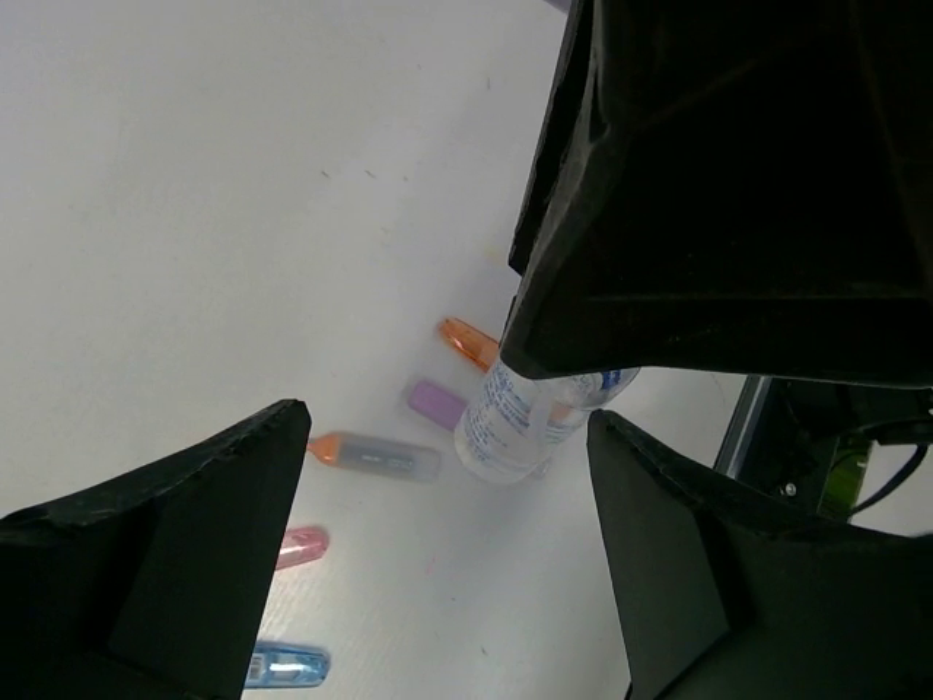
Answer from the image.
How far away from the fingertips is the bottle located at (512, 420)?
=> Approximately 29 millimeters.
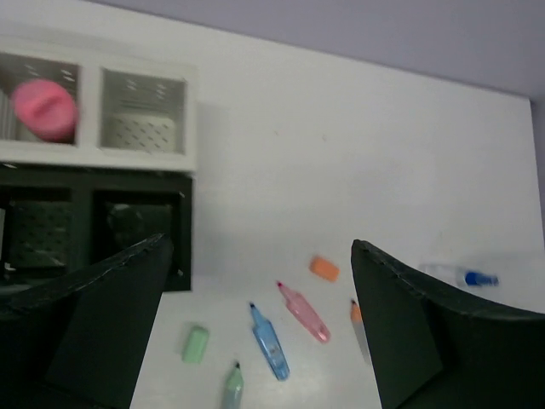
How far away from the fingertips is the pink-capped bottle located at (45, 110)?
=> Approximately 228 millimeters.
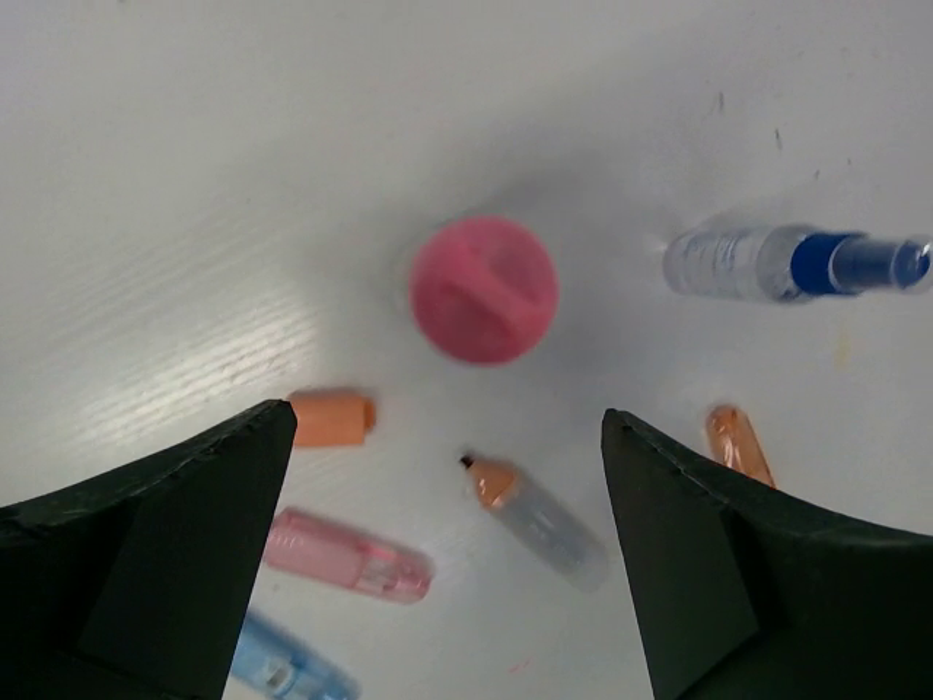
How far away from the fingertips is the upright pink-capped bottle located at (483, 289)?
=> Approximately 35 millimeters.
